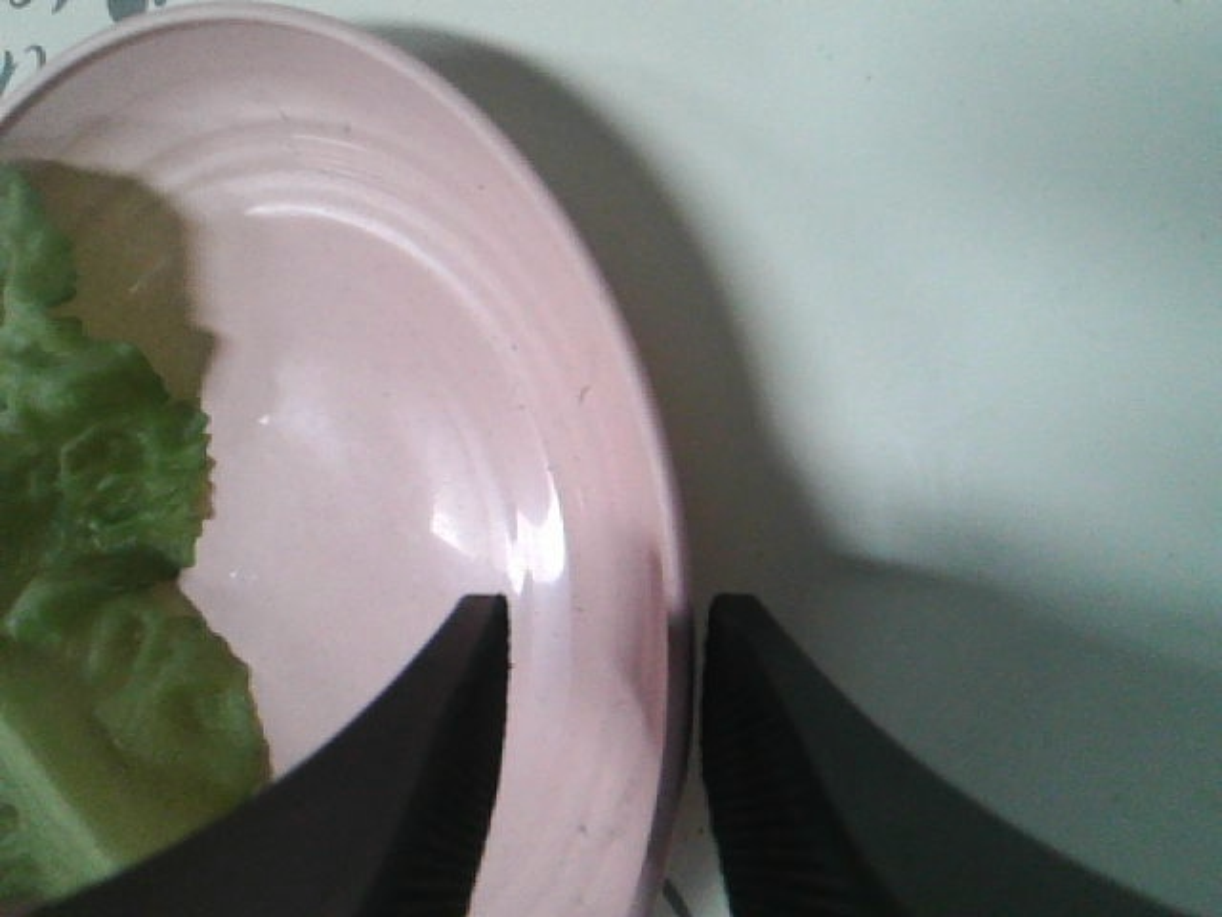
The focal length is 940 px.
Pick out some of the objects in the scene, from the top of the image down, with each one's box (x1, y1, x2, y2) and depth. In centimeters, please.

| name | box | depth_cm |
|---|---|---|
| pink plate | [0, 4, 687, 917] | 17.6 |
| green lettuce | [0, 166, 269, 902] | 19.9 |

